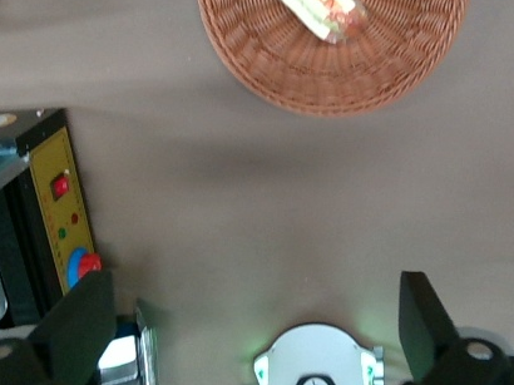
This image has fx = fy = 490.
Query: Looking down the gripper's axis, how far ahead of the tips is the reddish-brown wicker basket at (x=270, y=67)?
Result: About 17.0 inches.
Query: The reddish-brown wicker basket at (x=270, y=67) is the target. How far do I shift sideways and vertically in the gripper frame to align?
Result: Left: 0.7 inches and up: 1.9 inches.
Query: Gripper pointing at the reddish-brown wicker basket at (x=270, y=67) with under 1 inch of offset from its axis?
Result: No.
